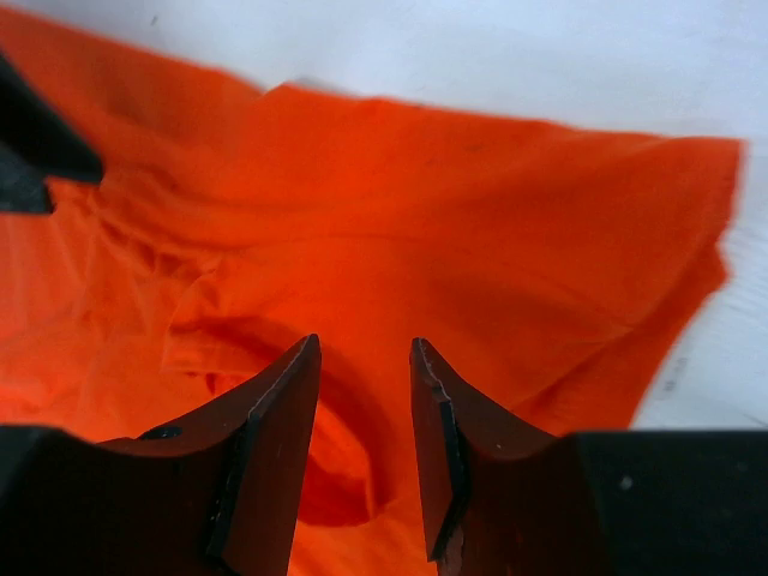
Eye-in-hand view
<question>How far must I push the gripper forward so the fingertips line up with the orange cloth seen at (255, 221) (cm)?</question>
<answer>~10.2 cm</answer>
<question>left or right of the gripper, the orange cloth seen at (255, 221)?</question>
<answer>left</answer>
